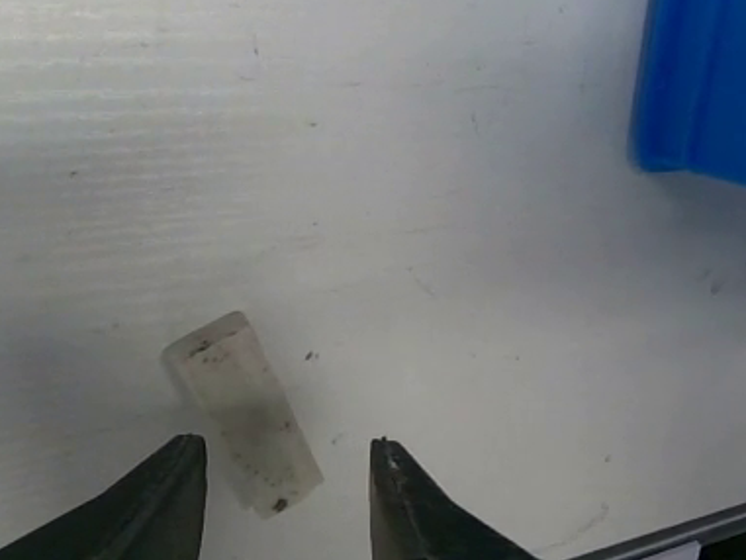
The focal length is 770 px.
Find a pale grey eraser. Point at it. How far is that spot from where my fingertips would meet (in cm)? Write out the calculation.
Where the fingertips would meet: at (284, 454), depth: about 14.9 cm
Pale grey eraser: at (243, 412), depth: about 19.1 cm
Ahead = object depth - fingertip depth = 19.1 - 14.9 = 4.2 cm
Right of the fingertips: about -1.2 cm
Down from the fingertips: about -0.6 cm
Distance = sqrt(ahead^2 + right^2 + down^2) = sqrt(4.2^2 + (-1.2)^2 + (-0.6)^2) = 4.4 cm
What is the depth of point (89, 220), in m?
0.169
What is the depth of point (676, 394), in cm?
26.6
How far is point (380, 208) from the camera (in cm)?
19.4
